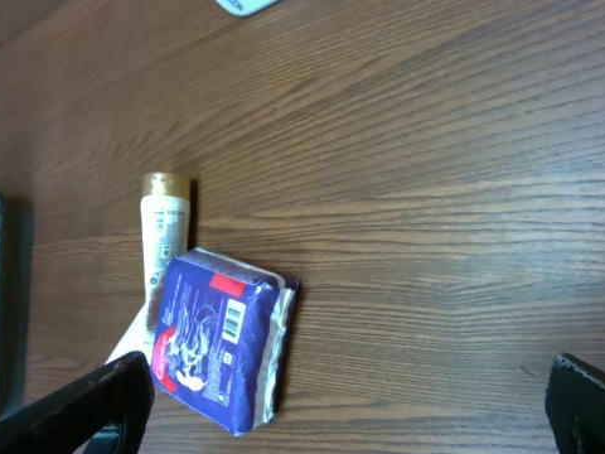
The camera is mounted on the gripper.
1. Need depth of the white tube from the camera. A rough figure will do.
0.41 m
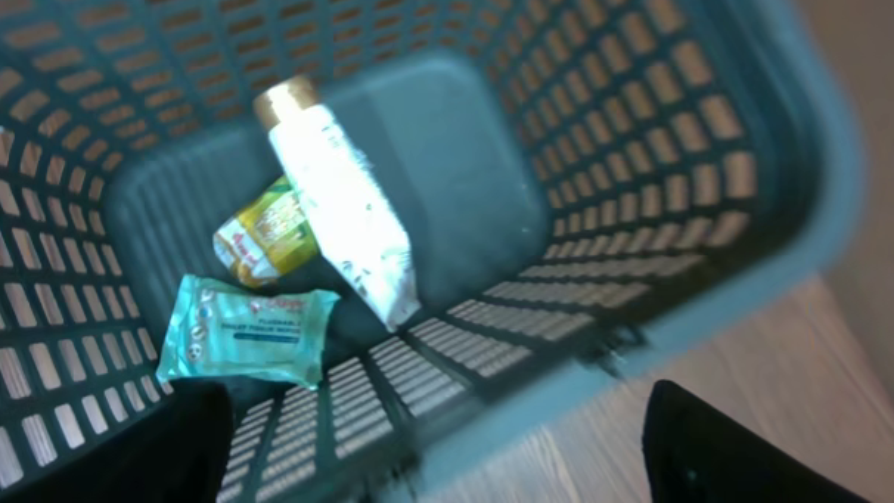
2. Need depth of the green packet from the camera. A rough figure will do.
0.37 m
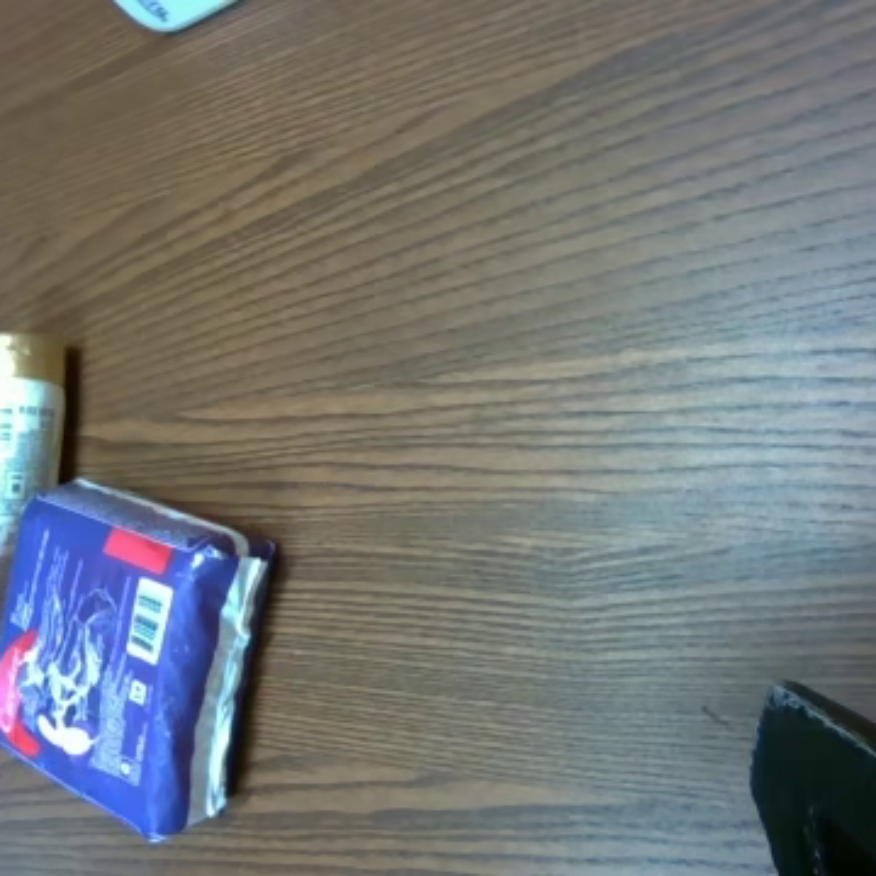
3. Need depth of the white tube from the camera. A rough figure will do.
0.41 m
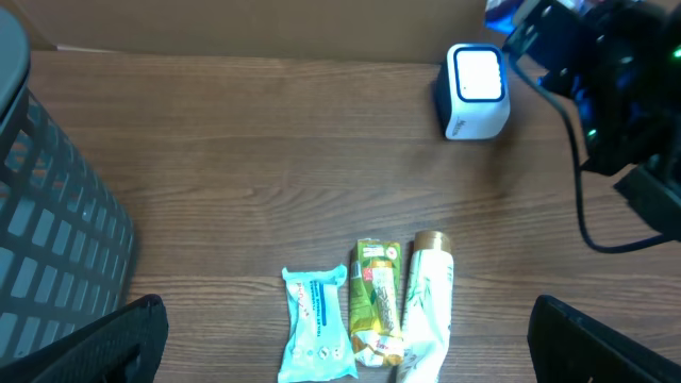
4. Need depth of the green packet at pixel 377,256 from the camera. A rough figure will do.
0.40 m
